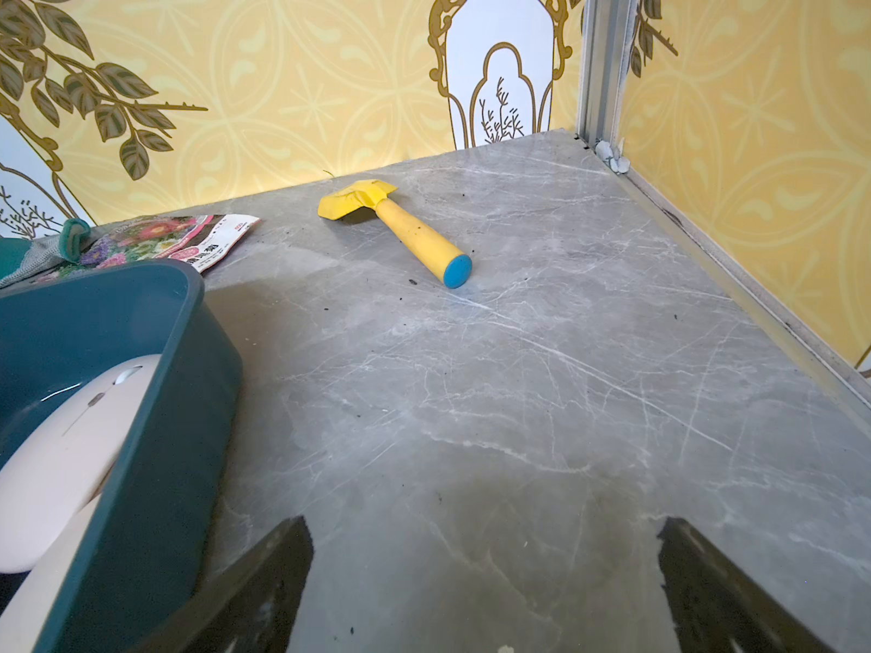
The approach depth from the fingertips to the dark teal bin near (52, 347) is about 5.0 inches.
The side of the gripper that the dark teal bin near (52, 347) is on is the left.
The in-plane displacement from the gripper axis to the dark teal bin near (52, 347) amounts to 10.0 inches to the left and 0.8 inches down.
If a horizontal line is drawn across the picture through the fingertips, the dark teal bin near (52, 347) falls above it.
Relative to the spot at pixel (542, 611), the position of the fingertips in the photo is higher.
